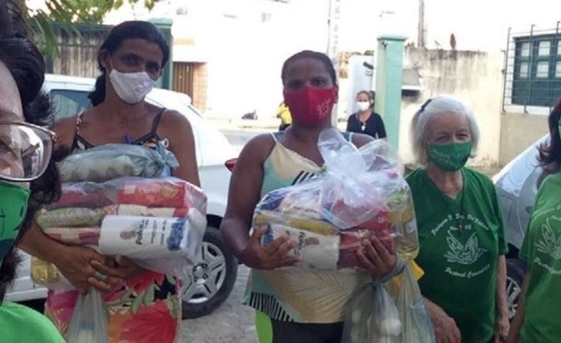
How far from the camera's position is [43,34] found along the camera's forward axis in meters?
2.41

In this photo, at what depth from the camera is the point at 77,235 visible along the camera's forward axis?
230 cm

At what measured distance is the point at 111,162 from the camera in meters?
2.37

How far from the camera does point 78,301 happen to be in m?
2.40

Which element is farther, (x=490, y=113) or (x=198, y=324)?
(x=490, y=113)

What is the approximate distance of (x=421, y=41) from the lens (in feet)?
78.9

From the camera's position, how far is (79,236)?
2.30 meters

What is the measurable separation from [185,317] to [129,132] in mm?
3209

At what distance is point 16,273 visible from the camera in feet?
4.89

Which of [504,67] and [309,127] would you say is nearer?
[309,127]

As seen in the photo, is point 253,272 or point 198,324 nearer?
point 253,272

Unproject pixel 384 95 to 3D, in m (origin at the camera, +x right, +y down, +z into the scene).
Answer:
(2.00, -1.48, 14.19)

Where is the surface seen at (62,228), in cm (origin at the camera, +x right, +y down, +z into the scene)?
(-69, 18, 231)

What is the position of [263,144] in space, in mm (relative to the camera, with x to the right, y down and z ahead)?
(-62, -96, 2645)

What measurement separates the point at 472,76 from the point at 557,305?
49.1 feet

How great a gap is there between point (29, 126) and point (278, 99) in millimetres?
27778

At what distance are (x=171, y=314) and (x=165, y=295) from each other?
73 mm

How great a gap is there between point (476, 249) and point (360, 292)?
0.48 meters

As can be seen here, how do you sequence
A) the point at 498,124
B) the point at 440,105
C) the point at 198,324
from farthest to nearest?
the point at 498,124 > the point at 198,324 > the point at 440,105

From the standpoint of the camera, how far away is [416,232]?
2.51 metres

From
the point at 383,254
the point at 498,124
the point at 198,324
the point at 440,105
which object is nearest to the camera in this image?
the point at 383,254

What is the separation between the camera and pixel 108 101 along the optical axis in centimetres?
271

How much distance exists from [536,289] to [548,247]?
165 millimetres
